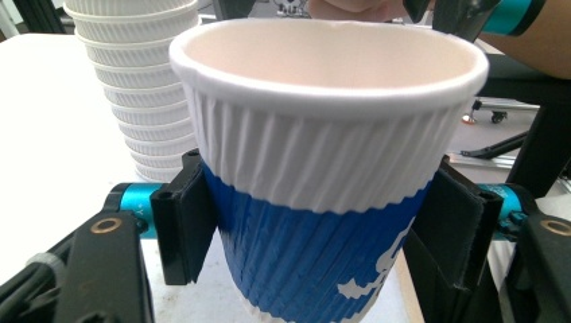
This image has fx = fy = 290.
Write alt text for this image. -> A ribbed white and blue cup between black gripper jaws, with a stack of white cups behind it.
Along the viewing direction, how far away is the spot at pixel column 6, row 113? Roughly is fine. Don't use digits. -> Thirty-two centimetres
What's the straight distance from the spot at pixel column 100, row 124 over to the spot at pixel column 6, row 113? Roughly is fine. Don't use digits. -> Eleven centimetres
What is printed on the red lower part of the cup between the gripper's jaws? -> That part is blue, not red, with a white design on it.
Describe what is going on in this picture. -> A gripper with black jaws and teal parts has a ribbed white and blue cup between its fingers. Behind it, a stack of similar white cups stands on a white surface. Part of a person's hand and arm shows at the top, with some dark equipment in the background.
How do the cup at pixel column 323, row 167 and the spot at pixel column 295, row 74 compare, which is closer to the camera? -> The cup at pixel column 323, row 167
